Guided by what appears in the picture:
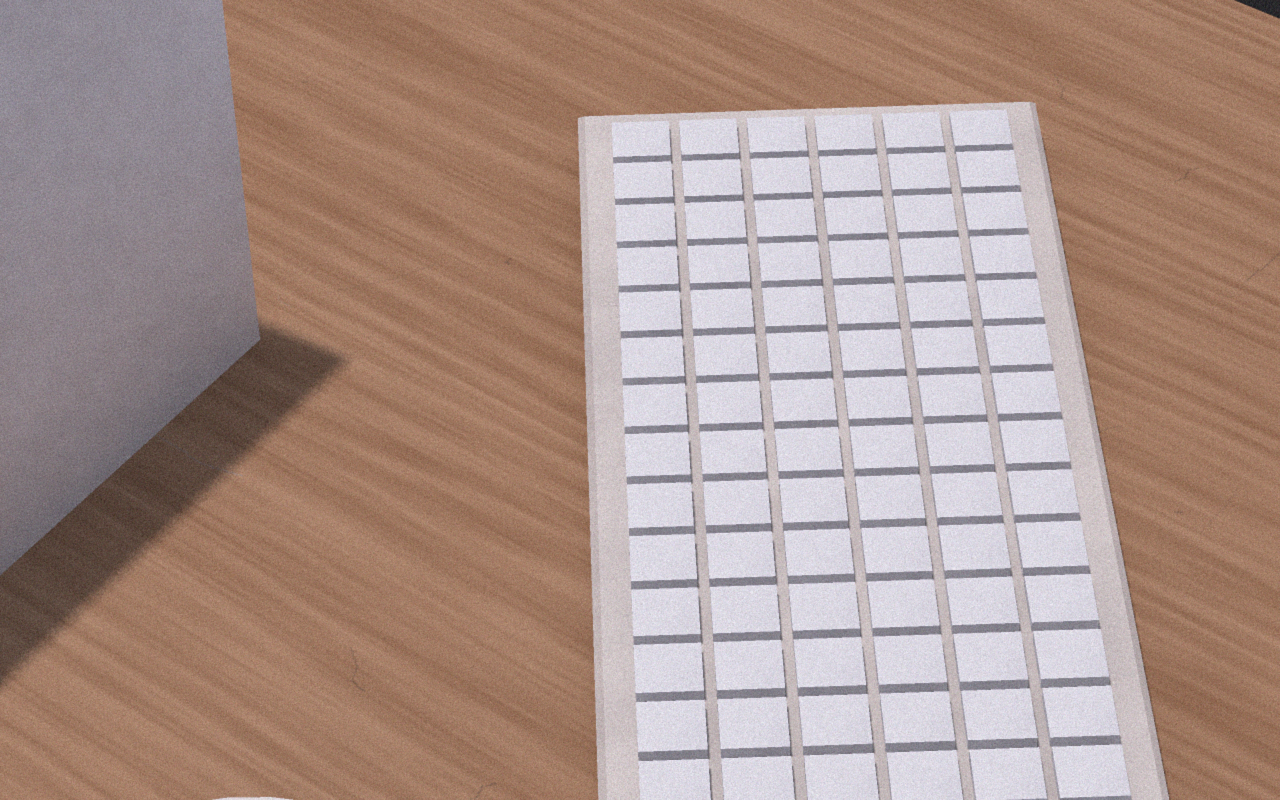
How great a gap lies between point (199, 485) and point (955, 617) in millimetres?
202

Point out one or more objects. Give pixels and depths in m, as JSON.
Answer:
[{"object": "keyboard", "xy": [847, 467], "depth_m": 0.915}]

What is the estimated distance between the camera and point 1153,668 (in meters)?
0.879

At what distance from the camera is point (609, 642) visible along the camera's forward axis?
0.869 m

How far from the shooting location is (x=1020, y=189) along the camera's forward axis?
39.40 inches

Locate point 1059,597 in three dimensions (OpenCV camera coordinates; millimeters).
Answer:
(101, 47, 874)

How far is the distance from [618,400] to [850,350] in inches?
2.45

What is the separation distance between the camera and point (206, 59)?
91.1 centimetres

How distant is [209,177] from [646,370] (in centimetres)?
12.2

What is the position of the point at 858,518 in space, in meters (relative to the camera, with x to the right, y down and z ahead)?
(0.054, 0.029, 0.901)

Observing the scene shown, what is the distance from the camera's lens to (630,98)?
1060 mm

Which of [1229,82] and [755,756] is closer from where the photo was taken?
[755,756]

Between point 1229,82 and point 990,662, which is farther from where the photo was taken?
point 1229,82

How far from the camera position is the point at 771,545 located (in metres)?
0.889

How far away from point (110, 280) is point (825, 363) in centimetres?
18.4

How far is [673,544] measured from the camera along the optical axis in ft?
2.921

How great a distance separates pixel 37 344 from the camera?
35.05 inches

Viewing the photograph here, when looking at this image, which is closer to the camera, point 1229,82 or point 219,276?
point 219,276
